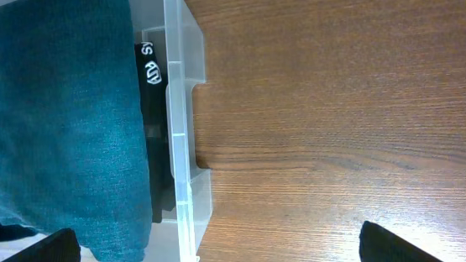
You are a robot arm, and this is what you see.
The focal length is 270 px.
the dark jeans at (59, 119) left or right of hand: Left.
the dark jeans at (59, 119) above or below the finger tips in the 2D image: Above.
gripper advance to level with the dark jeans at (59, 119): 14.3 centimeters.
